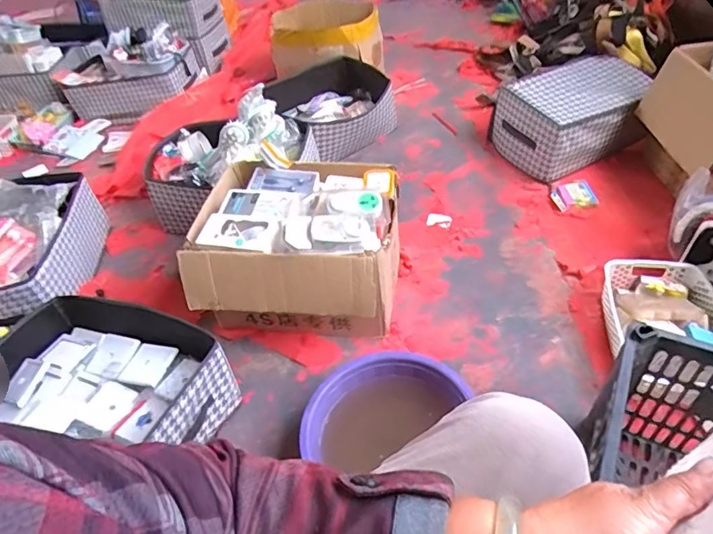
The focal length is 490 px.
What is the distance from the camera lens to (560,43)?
167.0 cm

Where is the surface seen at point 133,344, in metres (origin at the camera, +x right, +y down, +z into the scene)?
(-0.454, 0.158, 1.012)

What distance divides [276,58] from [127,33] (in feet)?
2.368

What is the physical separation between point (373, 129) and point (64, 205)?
0.932 metres

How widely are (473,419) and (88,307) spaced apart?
2.897 feet

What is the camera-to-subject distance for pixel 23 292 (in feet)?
3.630

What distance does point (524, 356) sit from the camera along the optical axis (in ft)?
3.287

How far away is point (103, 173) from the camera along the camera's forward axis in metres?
1.892

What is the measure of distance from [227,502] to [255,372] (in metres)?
0.789

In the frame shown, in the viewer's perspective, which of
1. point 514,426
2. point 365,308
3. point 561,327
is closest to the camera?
point 514,426

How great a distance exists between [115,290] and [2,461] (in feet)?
4.061

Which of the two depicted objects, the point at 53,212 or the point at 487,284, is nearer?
the point at 487,284

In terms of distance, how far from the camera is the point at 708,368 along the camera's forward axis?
0.687 meters

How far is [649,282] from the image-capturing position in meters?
1.034

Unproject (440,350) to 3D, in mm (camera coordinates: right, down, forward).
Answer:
(177, 175, 1034)

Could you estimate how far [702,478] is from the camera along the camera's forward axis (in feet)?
0.918

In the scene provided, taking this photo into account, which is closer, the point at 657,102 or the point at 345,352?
the point at 345,352

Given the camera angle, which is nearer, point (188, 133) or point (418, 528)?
point (418, 528)

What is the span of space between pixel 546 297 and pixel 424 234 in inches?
13.53

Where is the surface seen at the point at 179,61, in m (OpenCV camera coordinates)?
(-0.710, -0.827, 1.967)

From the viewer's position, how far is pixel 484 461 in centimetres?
38.3

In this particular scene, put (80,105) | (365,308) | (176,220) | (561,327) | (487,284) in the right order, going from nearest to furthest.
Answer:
(365,308), (561,327), (487,284), (176,220), (80,105)

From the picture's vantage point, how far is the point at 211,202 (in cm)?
101.7
